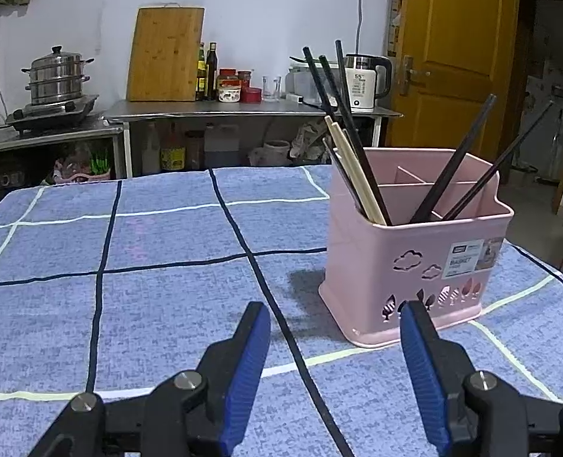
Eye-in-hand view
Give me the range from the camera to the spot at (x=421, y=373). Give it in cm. Close to 8.6cm.
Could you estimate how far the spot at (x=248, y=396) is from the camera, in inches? 3.5in, roughly.
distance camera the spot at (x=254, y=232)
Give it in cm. About 44.6cm.
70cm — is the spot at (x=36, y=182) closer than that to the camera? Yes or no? No.
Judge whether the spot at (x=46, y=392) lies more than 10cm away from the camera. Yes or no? Yes.
